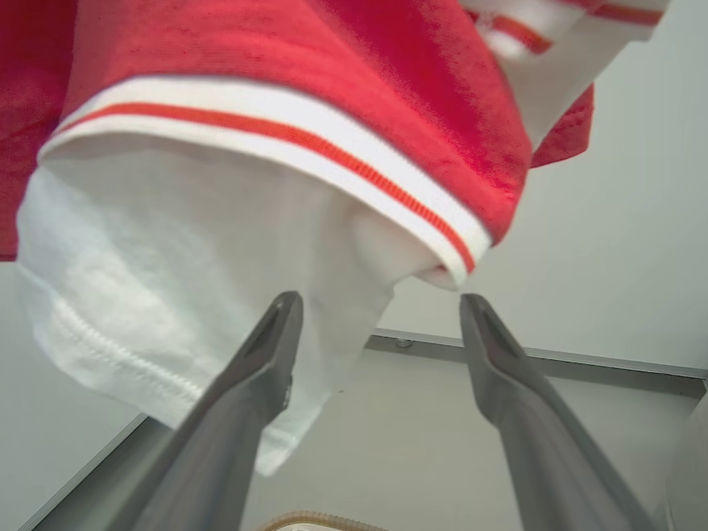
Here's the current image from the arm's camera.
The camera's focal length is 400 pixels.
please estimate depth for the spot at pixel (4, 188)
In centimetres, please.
14.4 centimeters.
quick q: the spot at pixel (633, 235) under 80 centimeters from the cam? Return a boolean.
True
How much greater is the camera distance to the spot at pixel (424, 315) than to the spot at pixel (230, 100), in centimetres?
68.1 centimeters.
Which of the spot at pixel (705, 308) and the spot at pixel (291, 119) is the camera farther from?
The spot at pixel (705, 308).
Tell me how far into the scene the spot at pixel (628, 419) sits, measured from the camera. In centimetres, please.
63.7 centimeters.
